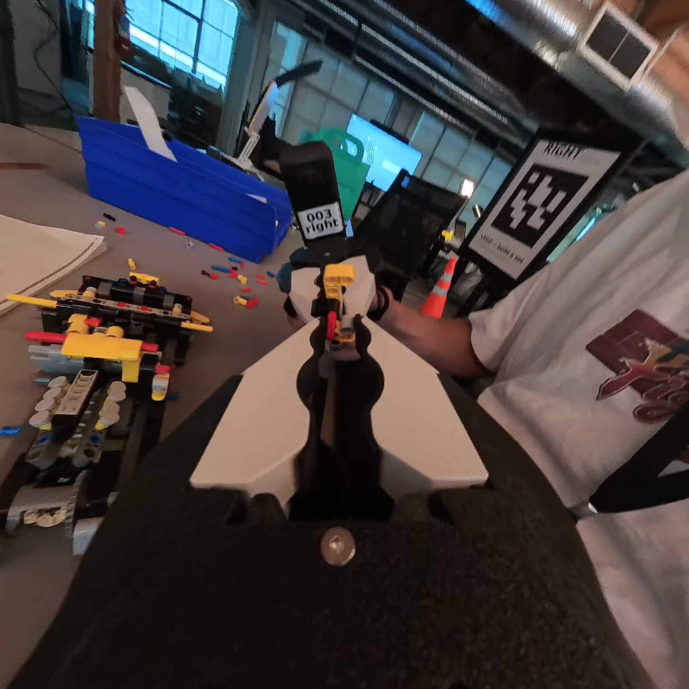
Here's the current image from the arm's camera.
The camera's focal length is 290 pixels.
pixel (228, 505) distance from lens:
2.3 in
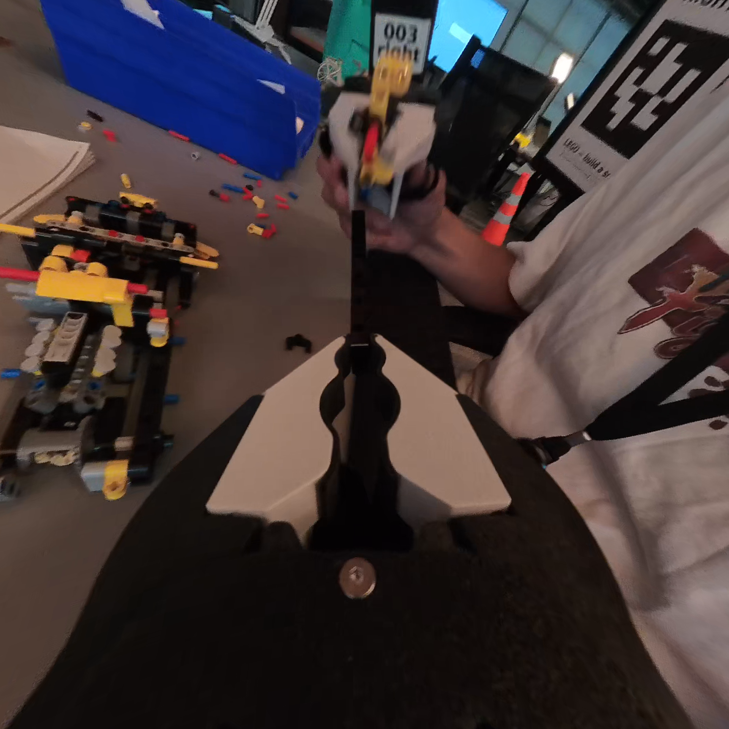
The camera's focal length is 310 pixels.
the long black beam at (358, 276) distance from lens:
5.9 in
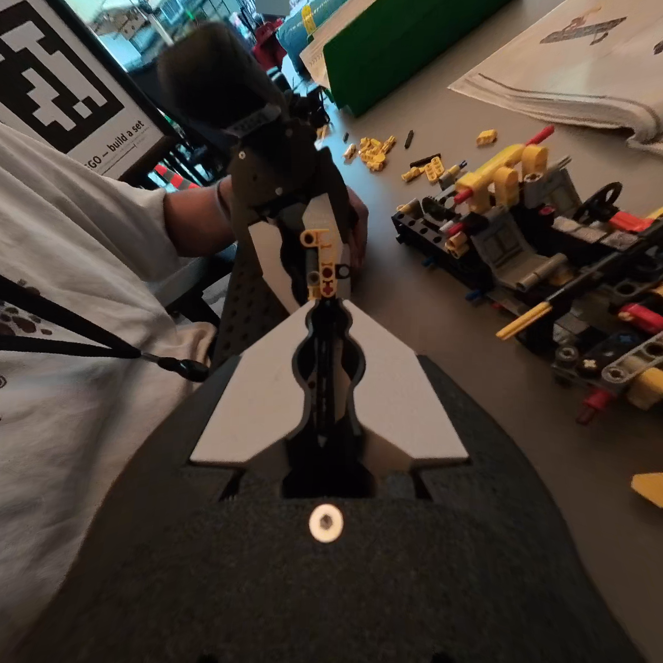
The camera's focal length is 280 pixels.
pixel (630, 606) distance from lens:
3.7 in
